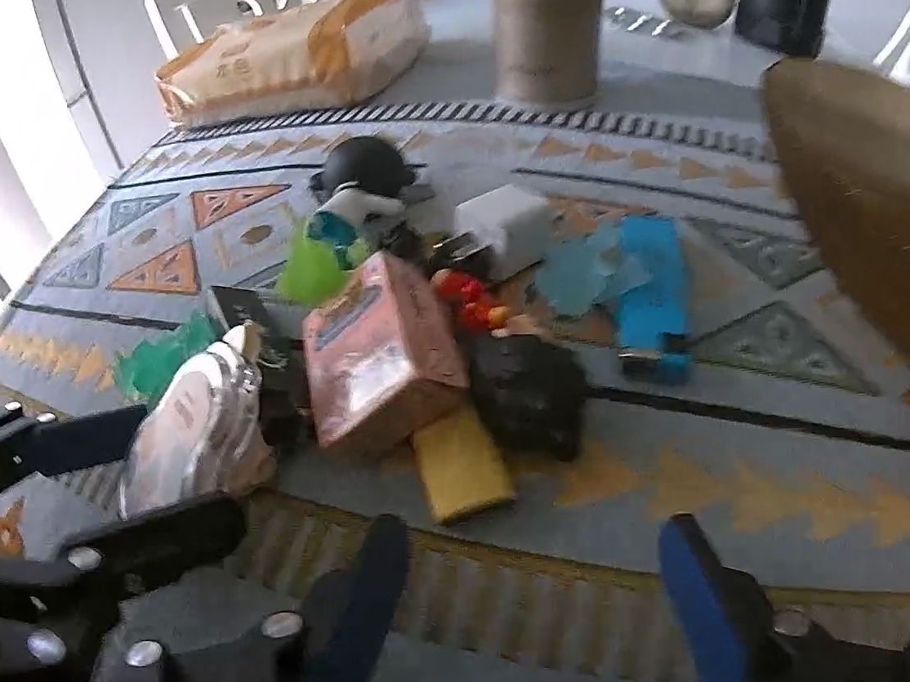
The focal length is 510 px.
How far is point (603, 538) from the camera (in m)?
0.13
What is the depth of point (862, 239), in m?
0.14
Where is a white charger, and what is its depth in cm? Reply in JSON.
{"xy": [505, 225], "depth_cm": 17.3}
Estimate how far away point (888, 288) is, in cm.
14.0
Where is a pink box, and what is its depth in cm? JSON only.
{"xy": [378, 359], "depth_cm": 13.0}
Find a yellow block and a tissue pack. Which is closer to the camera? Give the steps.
Yellow block: pixel (464, 465), depth ≈ 13.4 cm
Tissue pack: pixel (296, 57), depth ≈ 25.6 cm
Comparison: 13.4 < 25.6
Closer to the camera: yellow block
